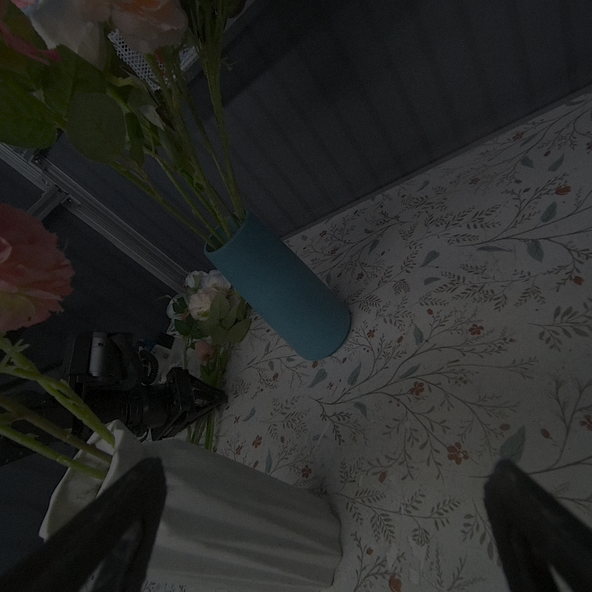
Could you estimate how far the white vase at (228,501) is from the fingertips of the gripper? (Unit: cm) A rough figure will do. 19 centimetres.
